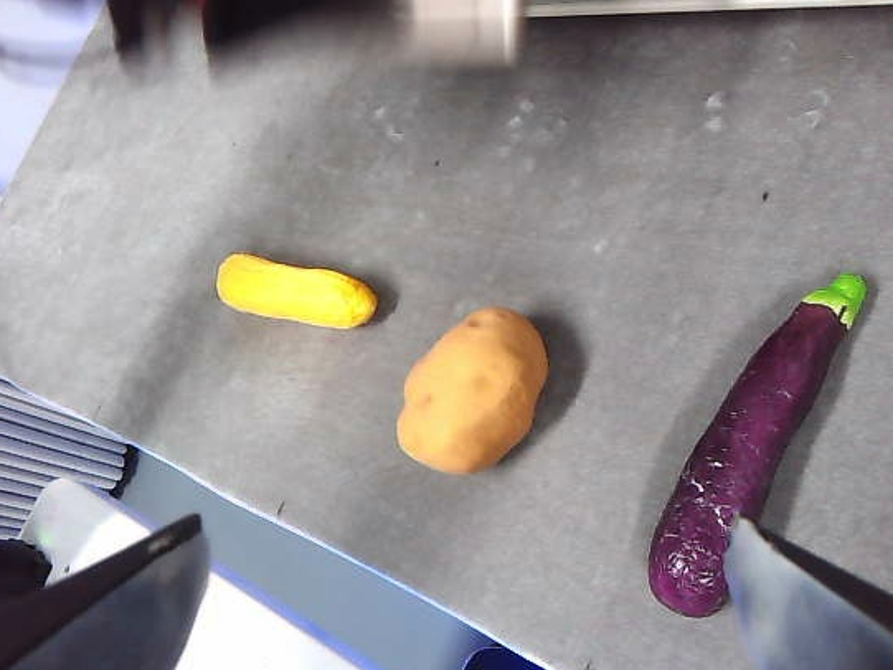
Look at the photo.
- A vertical line sweeps across the photo from right to left. Which does it reach last, the potato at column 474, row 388 or the eggplant?
Options: the eggplant | the potato
- the potato
- If a reach ended at the eggplant instead of the potato, which way must the arm go to fix it, left or right?
Options: left | right
- left
